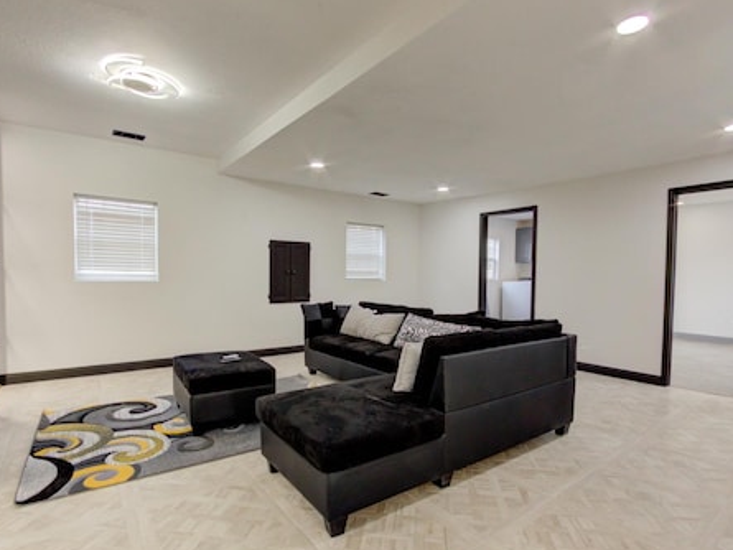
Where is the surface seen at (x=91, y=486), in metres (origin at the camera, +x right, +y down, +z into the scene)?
(-1.59, 1.22, 1.98)

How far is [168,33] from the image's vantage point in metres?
2.53

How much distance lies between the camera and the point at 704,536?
82.6 inches

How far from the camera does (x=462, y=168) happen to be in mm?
5366

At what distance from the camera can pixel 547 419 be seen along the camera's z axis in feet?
10.1

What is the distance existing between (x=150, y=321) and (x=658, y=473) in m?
4.99

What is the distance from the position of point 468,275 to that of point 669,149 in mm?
3137

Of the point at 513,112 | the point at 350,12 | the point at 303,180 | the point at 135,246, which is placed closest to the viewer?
the point at 350,12

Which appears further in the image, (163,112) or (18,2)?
(163,112)

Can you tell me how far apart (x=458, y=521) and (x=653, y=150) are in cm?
444

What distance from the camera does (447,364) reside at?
234cm

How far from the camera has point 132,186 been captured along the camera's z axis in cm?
455

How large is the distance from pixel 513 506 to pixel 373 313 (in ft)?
8.95

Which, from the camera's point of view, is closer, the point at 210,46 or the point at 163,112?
the point at 210,46

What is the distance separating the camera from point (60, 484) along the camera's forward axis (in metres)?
1.96

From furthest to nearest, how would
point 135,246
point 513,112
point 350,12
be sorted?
point 135,246 > point 513,112 > point 350,12

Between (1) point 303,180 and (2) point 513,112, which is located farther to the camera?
(1) point 303,180

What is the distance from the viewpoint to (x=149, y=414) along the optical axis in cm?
308

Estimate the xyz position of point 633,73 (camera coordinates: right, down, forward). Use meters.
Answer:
(1.67, -1.28, 3.04)

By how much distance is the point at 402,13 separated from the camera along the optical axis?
2.49 meters

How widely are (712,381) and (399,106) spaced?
4998 mm

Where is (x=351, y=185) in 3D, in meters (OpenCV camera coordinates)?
(-0.30, -1.32, 6.19)

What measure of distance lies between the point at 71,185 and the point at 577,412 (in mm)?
5714
